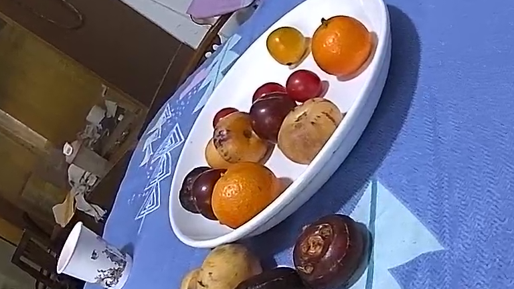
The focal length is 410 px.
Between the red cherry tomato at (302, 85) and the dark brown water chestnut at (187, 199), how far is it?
The distance separating the dark brown water chestnut at (187, 199) and the red cherry tomato at (302, 85) is roughly 142 millimetres.
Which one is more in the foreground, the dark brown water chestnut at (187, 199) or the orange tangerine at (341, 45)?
Comparing how far the dark brown water chestnut at (187, 199) and the orange tangerine at (341, 45) are from the camera, the nearer is the orange tangerine.
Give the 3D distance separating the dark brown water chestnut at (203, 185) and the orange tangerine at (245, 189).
Measured in 3D, the distance from the dark brown water chestnut at (203, 185) to the orange tangerine at (245, 189) is 65 millimetres.
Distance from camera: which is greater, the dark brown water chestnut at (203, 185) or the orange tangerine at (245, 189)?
Of the two, the dark brown water chestnut at (203, 185) and the orange tangerine at (245, 189), the farther is the dark brown water chestnut.
